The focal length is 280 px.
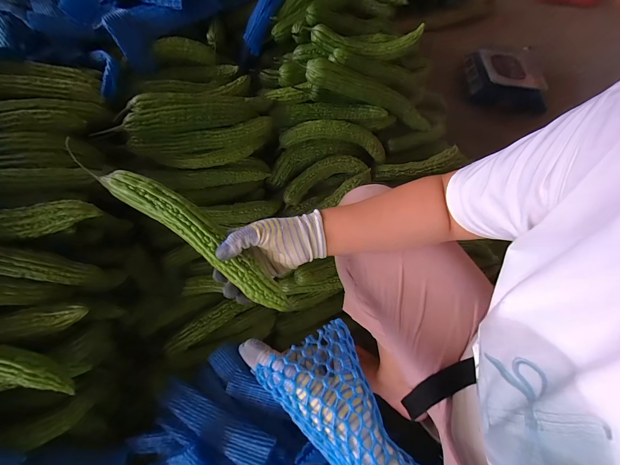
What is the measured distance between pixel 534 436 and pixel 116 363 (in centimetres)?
66.4

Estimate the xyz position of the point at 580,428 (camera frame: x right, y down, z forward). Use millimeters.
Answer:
(173, 126, 176)

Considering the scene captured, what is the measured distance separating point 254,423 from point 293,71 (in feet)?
2.269

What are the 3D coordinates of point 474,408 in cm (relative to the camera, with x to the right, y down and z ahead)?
(18.7, 20.1, 31.4)

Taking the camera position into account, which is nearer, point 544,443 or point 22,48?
point 544,443

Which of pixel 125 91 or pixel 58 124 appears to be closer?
pixel 58 124

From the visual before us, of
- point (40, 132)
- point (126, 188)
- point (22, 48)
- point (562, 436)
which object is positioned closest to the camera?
point (562, 436)

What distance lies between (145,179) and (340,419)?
35.5 cm

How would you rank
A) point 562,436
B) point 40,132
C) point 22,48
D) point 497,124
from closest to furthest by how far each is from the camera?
point 562,436
point 40,132
point 22,48
point 497,124

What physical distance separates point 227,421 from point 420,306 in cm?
37.5

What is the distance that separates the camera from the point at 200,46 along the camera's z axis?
623 mm

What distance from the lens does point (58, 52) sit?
56.4cm

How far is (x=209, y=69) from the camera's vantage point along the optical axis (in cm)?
64.8

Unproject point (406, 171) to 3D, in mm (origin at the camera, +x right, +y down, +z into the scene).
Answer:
(221, -141, 631)

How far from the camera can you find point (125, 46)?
0.559 metres

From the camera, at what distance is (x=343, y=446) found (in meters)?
0.262

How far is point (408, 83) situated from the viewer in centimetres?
64.9

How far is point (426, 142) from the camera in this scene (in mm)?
662

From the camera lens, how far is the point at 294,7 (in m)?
0.686

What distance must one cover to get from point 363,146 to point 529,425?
558 mm

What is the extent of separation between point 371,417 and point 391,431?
318 millimetres

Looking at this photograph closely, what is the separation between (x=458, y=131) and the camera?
1.188 metres

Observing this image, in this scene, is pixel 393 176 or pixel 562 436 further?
pixel 393 176
